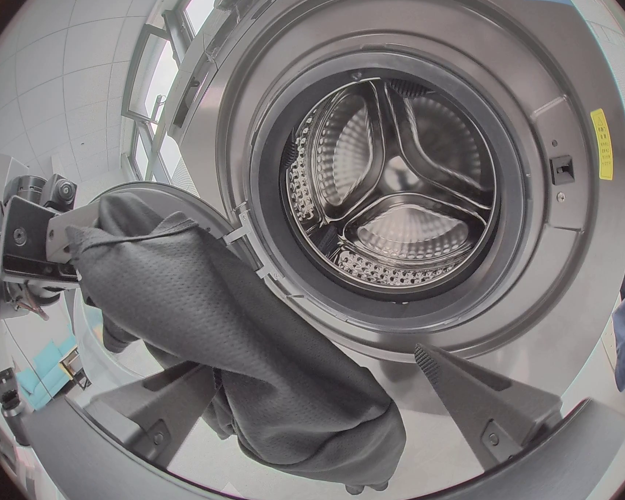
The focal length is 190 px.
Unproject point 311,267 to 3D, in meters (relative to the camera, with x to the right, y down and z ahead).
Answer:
(-0.001, 0.029, 0.329)

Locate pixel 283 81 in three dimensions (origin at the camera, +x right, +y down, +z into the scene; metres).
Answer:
(-0.032, -0.178, 0.159)

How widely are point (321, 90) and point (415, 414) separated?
0.61 metres

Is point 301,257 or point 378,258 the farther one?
point 378,258

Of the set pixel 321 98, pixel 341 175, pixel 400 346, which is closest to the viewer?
pixel 321 98

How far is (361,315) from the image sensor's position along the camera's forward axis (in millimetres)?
265

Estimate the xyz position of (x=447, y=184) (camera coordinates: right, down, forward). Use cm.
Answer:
(29.4, -14.4, 34.4)

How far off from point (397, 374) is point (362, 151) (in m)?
0.48

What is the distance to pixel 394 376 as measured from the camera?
28.3 cm

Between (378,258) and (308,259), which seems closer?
(308,259)

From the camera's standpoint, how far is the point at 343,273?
0.34 metres

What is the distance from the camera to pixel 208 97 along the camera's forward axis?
20.8 cm

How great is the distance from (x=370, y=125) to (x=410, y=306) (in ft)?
1.28

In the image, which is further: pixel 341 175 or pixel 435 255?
pixel 341 175

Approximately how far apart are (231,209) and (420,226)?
422 mm

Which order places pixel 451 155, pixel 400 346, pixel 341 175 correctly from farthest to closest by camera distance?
pixel 341 175, pixel 451 155, pixel 400 346

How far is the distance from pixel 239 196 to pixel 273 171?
73 millimetres

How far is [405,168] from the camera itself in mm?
374

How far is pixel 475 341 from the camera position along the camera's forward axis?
0.563ft

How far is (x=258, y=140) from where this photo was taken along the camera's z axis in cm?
20.7

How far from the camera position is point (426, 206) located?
39.6 cm

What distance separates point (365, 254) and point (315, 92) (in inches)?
17.15

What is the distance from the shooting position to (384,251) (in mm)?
500
